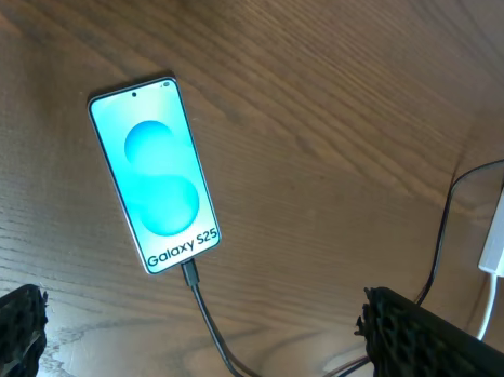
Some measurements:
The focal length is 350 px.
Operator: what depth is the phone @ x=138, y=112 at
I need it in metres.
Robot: It's 0.257 metres away.
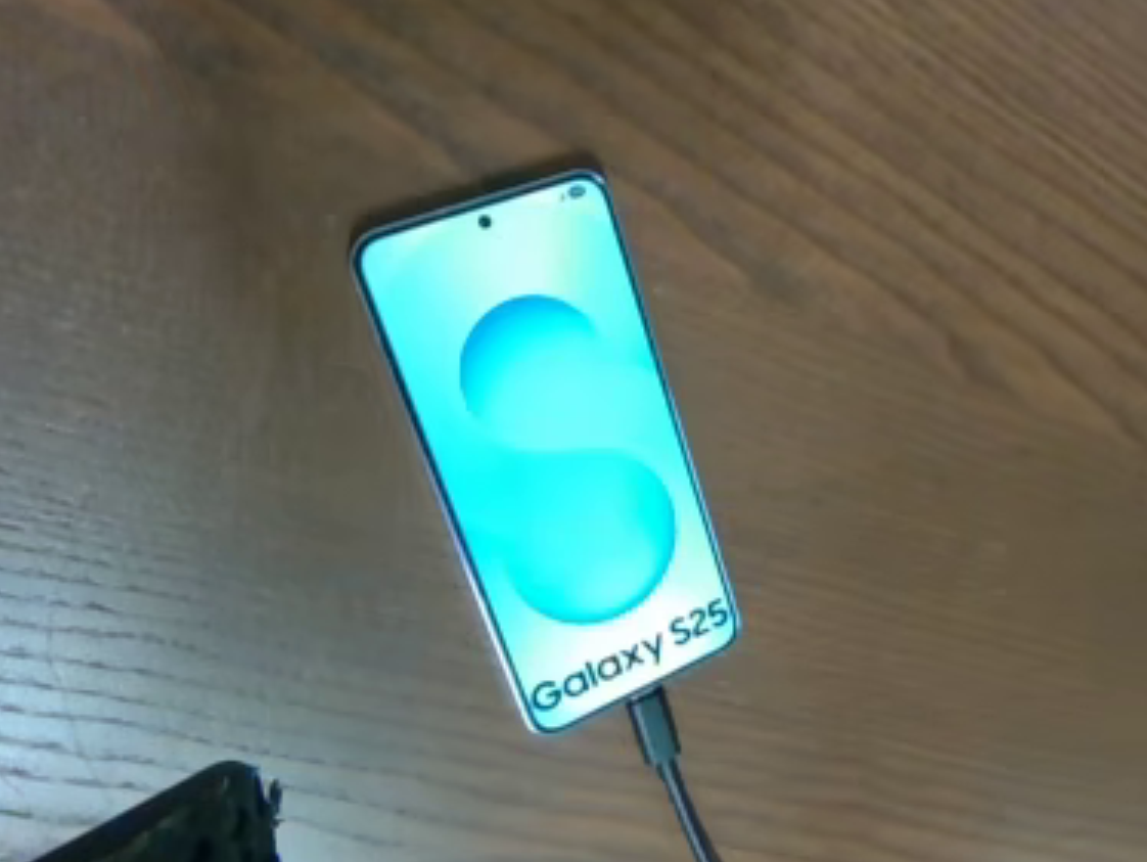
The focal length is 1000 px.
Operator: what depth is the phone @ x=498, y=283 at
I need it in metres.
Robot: It's 0.256 metres away.
